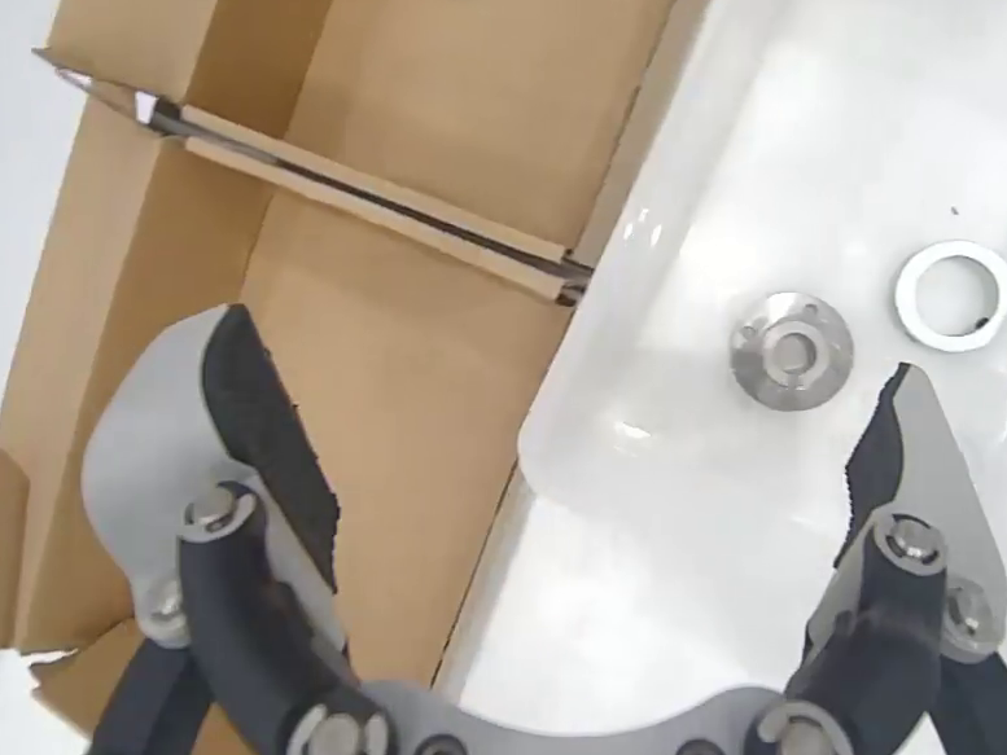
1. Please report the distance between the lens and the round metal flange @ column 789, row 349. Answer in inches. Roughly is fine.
Approx. 11 inches
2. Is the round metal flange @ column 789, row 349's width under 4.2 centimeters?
Nope
